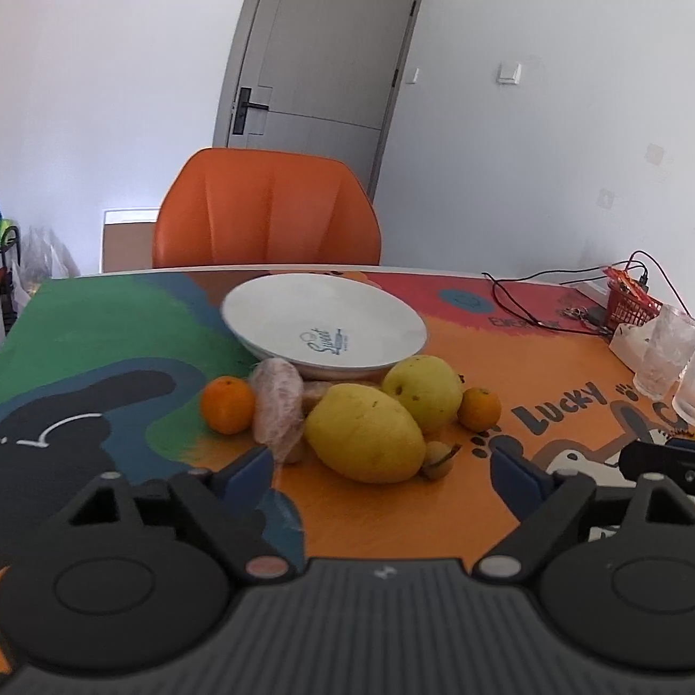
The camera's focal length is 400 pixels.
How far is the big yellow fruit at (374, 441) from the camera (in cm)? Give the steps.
Actual size ≈ 7.7 cm
Edge pixels: (317, 404), (417, 470)
Size in pixels = √((417 − 317)² + (470 − 404)²) = 120 px
Depth = focal length × actual size / size in pixels = 400 × 7.7 / 120 = 25.7 cm
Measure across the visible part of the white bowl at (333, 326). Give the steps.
Actual size ≈ 19.4 cm
Edge pixels: (223, 318), (426, 336)
Size in pixels = √((426 − 223)² + (336 − 318)²) = 204 px
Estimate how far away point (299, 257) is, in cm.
82.5
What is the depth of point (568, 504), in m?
0.080
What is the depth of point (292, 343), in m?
0.386
